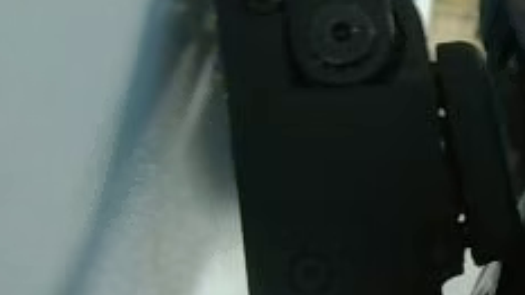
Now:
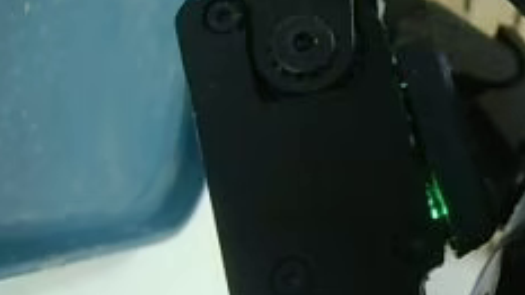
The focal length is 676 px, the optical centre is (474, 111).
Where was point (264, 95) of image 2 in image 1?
on the gripper
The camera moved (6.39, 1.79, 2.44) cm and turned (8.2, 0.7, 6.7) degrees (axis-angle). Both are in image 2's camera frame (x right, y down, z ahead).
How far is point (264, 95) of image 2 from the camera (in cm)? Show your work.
Same point in image 1: it moves with the camera, so can't triangulate
Depth by eye ≈ 7.5 cm
